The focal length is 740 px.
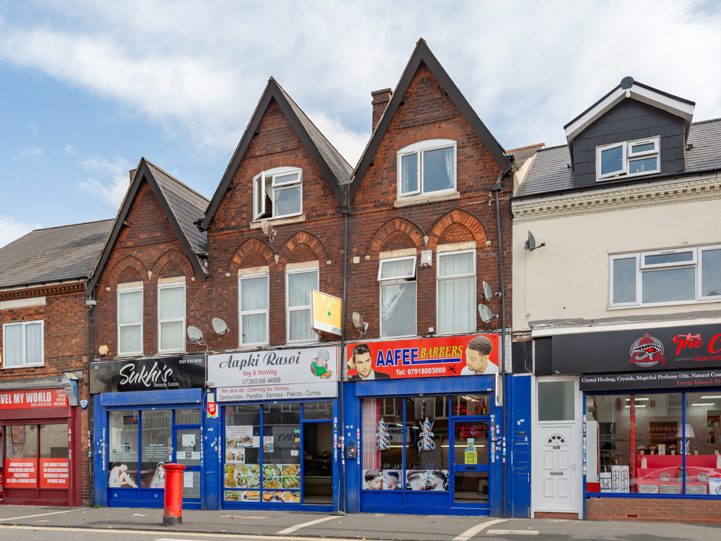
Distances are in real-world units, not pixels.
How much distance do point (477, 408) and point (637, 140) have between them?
677 centimetres

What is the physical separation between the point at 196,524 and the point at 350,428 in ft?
13.4

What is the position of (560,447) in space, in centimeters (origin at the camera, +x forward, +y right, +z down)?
(1567, 420, 372)

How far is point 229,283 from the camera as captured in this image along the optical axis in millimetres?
19580

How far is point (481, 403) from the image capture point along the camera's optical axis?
1645 centimetres

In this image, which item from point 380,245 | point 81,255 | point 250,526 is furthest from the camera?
point 81,255

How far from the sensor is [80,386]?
20.8 metres

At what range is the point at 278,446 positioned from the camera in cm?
1846

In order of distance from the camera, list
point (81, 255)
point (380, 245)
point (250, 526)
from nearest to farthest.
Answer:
point (250, 526) < point (380, 245) < point (81, 255)

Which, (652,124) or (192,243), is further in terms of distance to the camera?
(192,243)

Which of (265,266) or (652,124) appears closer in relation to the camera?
(652,124)

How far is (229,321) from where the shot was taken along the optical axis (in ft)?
63.7

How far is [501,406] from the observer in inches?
631

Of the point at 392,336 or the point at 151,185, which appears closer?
the point at 392,336

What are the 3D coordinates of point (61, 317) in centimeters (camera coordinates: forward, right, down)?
(2160, -883, 140)

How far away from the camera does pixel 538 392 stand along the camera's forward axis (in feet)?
52.4

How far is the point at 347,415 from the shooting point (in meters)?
17.5

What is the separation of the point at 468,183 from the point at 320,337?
5145mm

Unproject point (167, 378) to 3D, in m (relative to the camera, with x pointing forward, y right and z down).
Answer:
(19.65, -5.16, 2.90)

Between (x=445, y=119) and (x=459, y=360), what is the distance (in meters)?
5.70

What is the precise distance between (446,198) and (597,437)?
6.18 meters

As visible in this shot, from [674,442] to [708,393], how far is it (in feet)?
3.95

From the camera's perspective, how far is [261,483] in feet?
60.7
